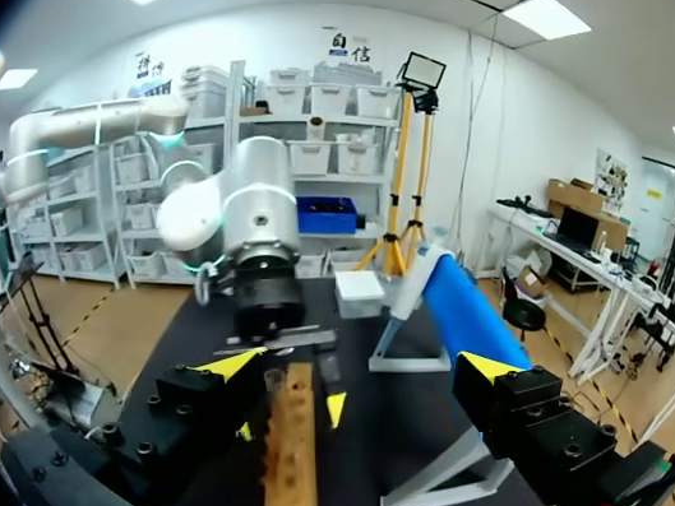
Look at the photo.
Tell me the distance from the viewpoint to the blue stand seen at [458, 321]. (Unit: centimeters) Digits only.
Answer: 24.5
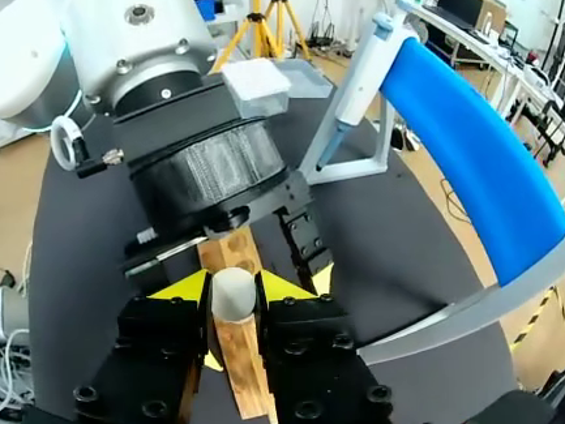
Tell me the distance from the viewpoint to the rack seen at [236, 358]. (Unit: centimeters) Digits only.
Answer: 28.3
